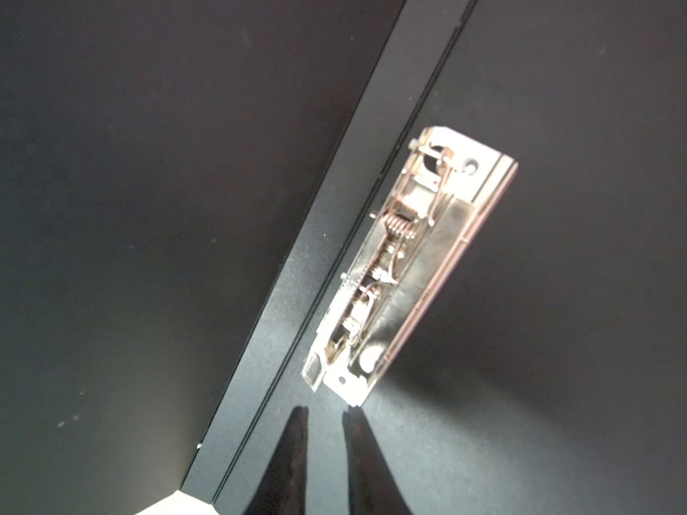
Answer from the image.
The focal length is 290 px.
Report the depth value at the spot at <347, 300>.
about 10.7 cm
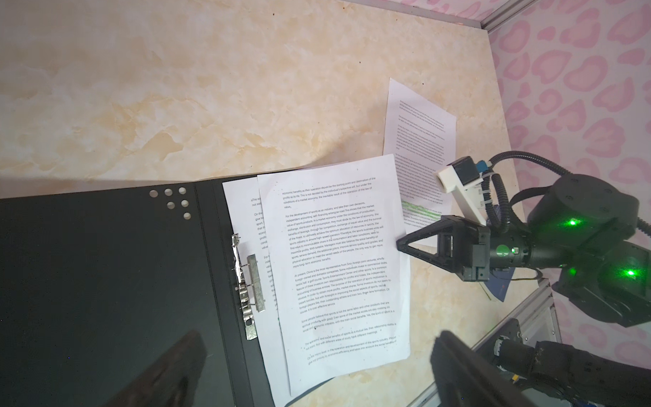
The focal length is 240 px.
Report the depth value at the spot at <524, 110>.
about 71.5 cm
